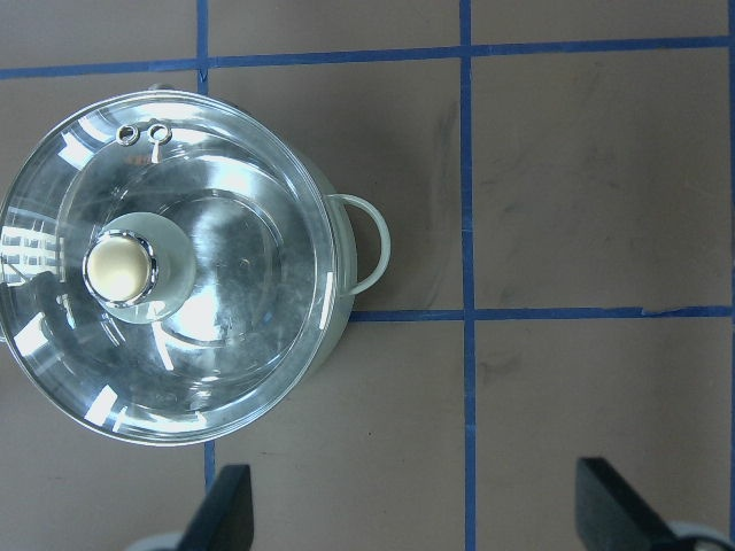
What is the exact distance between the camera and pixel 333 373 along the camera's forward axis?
48.8cm

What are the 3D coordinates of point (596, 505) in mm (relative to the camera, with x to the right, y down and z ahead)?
(55, 58, 132)

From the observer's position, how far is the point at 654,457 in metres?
0.472

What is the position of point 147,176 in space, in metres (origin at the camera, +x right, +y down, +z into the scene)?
(-0.178, -0.075, 0.417)

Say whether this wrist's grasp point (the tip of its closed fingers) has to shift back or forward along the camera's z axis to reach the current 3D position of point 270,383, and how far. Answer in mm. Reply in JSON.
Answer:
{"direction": "forward", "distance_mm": 201}

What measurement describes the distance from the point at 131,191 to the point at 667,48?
18.50 inches

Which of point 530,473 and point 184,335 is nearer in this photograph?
point 184,335

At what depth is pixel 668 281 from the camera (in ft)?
1.533

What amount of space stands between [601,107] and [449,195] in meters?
0.153

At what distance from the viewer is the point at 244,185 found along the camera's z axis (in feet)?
1.367

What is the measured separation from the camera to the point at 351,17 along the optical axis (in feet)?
1.571

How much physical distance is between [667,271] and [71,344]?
490mm

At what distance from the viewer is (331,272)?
0.358 metres

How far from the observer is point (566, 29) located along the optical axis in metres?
0.468

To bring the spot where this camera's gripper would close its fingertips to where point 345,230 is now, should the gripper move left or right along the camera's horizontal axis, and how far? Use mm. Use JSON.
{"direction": "left", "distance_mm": 31}

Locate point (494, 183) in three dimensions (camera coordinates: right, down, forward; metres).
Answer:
(0.107, -0.080, 0.475)

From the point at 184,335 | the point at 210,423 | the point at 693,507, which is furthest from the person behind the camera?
the point at 693,507

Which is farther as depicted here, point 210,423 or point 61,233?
point 61,233

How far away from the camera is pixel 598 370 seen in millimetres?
473

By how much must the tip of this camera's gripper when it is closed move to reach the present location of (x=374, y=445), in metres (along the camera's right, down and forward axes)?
(-0.010, 0.100, 0.328)

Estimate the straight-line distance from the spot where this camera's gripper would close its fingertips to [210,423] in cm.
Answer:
23.9

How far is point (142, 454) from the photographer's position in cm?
50.4

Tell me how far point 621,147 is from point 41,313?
486 millimetres

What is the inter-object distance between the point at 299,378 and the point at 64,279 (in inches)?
7.84

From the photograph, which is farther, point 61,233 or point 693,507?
point 693,507

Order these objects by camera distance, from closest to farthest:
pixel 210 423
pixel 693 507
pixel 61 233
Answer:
1. pixel 210 423
2. pixel 61 233
3. pixel 693 507

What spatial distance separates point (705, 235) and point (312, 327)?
35.4cm
